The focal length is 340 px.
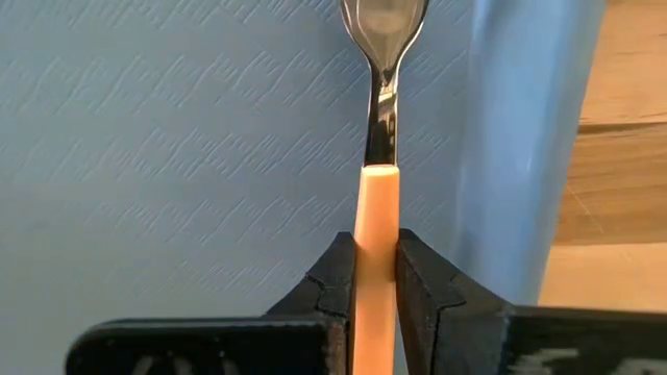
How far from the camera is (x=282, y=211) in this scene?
11.7cm

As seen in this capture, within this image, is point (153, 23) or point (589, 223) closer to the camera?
point (153, 23)

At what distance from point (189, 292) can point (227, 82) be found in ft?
0.261

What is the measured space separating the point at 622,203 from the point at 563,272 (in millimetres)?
33

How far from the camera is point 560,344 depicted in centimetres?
3.5

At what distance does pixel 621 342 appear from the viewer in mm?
35

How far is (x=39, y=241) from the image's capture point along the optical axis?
0.392 feet

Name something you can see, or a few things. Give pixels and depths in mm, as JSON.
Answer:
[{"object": "fork", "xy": [375, 198], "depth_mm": 97}]

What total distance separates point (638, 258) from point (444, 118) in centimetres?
10.0

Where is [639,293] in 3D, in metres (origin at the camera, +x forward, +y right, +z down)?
(0.136, 0.122, 0.043)

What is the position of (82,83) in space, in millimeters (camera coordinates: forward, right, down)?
(101, -77, -31)

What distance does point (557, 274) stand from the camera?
132mm

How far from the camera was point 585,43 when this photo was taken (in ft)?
0.291

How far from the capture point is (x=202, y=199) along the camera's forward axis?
0.377 feet

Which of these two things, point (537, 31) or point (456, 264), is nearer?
point (537, 31)

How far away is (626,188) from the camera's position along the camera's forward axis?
11.9 centimetres

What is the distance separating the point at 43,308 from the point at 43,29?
0.103 m

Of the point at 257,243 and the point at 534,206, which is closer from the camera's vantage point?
the point at 534,206
